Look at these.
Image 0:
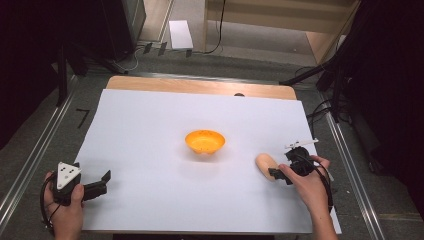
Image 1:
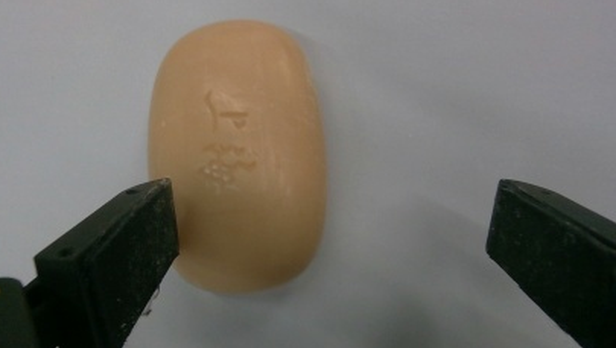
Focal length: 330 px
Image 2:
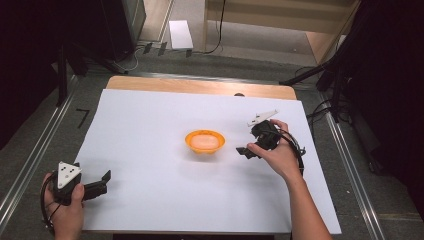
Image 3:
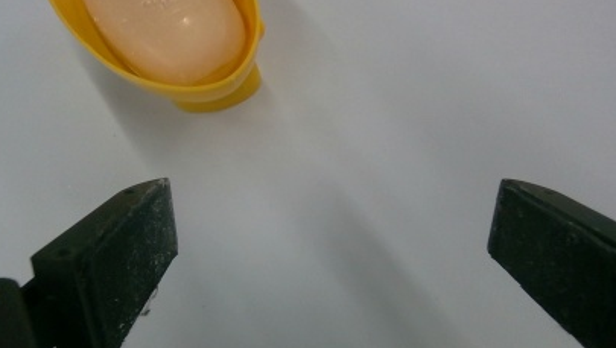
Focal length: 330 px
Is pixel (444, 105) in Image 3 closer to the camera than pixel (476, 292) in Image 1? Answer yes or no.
No.
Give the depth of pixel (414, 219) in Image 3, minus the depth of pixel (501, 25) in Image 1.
3.8cm.
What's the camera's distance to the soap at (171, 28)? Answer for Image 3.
About 13.6cm.
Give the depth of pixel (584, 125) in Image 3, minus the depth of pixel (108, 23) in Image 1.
3.8cm.
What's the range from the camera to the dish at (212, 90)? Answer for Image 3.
About 14.0cm.
